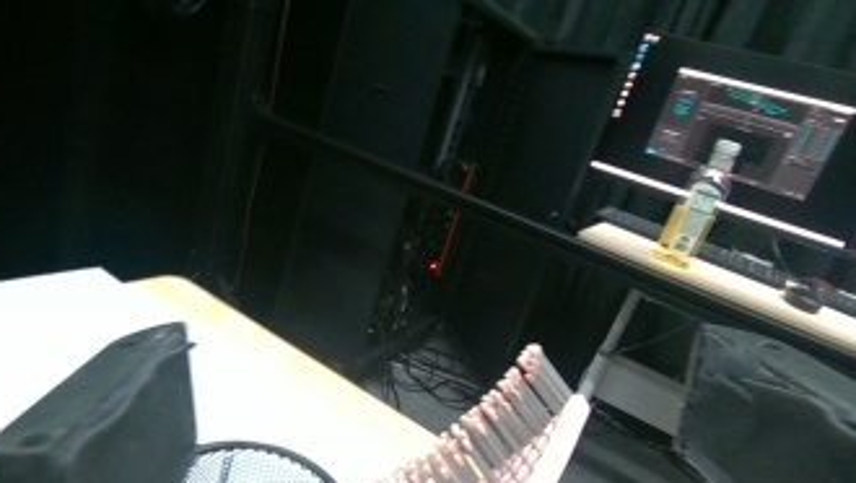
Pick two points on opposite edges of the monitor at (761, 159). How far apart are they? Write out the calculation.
Real span ~ 35.2 cm
Edges: (747, 221), (784, 61)
Span in the image = sqrt((784 - 747)**2 + (221 - 61)**2) = 164 px
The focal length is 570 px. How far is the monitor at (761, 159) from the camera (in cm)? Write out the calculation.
Depth = focal length * real span / span in the image = 570 * 35.2 / 164 = 122.3 cm
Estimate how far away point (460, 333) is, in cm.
201.3
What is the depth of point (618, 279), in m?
0.992
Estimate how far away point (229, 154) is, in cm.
139.2
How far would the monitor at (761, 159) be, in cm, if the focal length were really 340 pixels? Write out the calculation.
Depth = focal length * real span / span in the image = 340 * 35.2 / 164 = 73.0 cm
